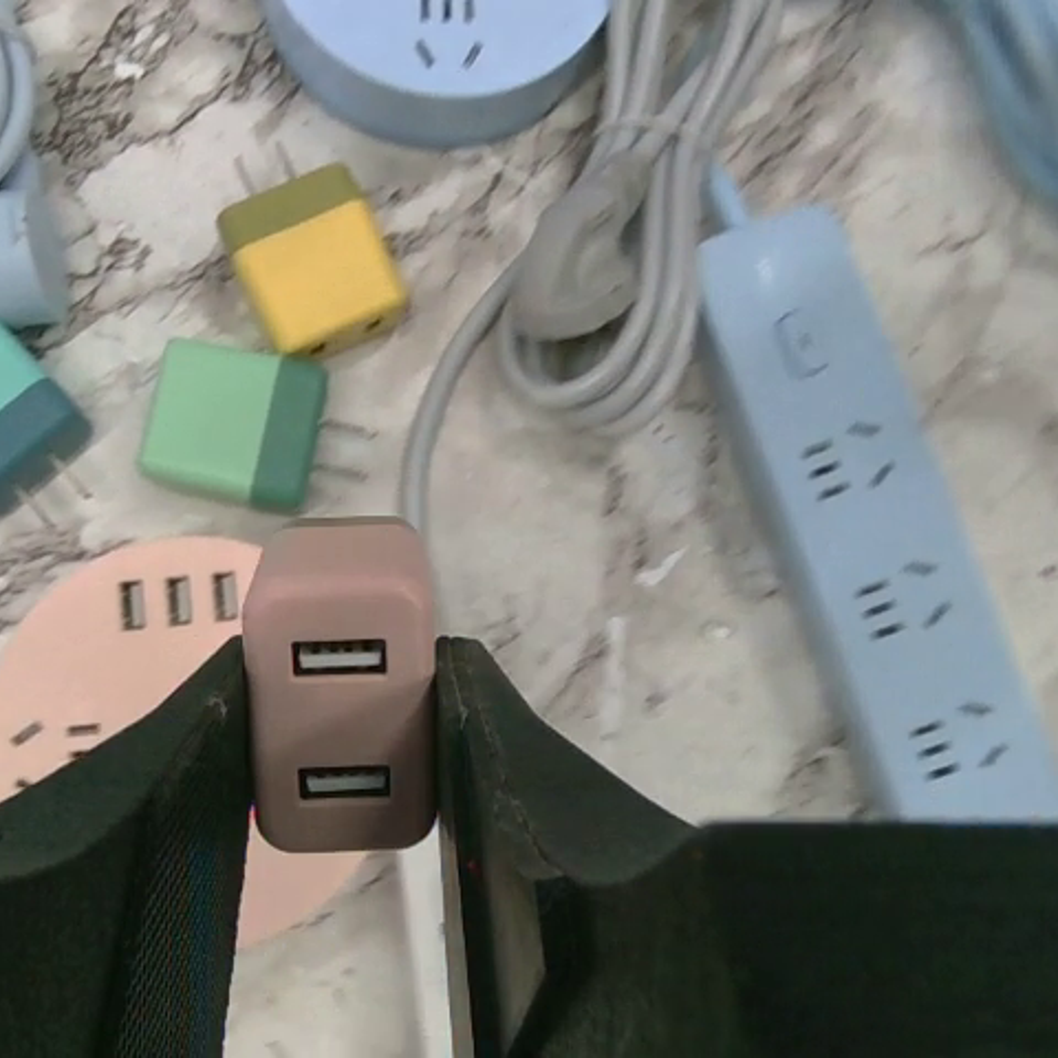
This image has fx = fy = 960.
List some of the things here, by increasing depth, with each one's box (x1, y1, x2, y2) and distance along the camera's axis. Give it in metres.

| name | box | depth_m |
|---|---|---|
| coiled gray cable | [399, 0, 782, 529] | 0.254 |
| green usb wall charger | [139, 339, 328, 514] | 0.257 |
| yellow usb wall charger | [218, 163, 408, 357] | 0.264 |
| blue power strip | [260, 0, 608, 150] | 0.269 |

